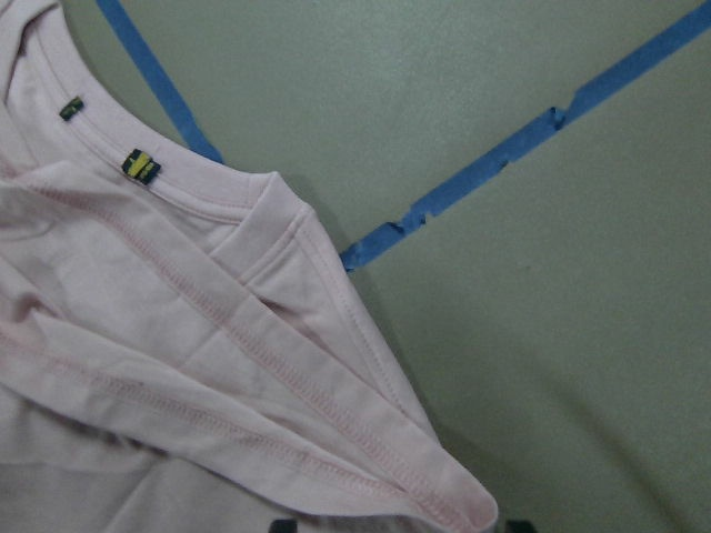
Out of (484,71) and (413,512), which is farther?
(484,71)

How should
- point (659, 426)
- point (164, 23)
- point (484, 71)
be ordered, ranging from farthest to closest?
point (164, 23) > point (484, 71) > point (659, 426)

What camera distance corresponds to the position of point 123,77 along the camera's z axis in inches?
9.66

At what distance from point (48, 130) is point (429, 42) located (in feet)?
0.604

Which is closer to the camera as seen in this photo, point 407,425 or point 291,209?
point 407,425

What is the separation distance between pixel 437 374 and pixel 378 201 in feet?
0.244

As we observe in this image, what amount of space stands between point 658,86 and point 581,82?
2.9 cm

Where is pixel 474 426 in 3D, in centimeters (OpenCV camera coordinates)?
(4.5, 6.1, 19.4)

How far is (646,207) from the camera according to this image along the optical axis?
19.6cm

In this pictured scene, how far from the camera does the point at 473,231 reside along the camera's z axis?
0.206 m

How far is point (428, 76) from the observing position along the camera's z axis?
0.718ft

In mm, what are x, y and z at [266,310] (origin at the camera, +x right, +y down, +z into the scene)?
(-37, 19, 211)

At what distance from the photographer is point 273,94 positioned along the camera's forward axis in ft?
0.755

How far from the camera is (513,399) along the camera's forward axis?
0.634 ft

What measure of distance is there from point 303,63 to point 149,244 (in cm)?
10.6

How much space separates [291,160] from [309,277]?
5.3cm

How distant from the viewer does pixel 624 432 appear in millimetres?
185

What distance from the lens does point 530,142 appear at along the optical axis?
20.7cm

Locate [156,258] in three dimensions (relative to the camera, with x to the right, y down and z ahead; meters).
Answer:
(-0.087, -0.003, 0.224)

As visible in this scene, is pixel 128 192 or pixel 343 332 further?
pixel 128 192

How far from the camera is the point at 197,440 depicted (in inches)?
8.18

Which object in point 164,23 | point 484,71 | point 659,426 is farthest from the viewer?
point 164,23
